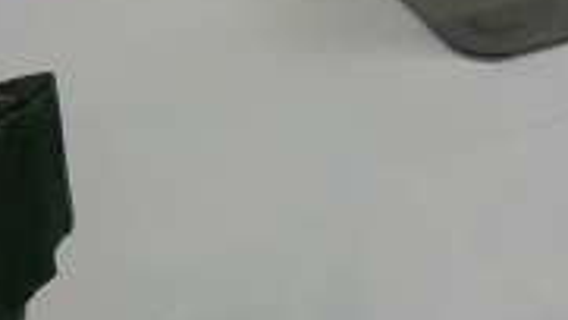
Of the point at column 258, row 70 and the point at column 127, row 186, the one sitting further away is the point at column 258, row 70.
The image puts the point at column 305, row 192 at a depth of 9.3 inches.
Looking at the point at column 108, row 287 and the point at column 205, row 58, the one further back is the point at column 205, row 58.
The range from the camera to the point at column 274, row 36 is 12.3 inches.
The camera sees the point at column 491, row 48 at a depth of 11.0 inches.
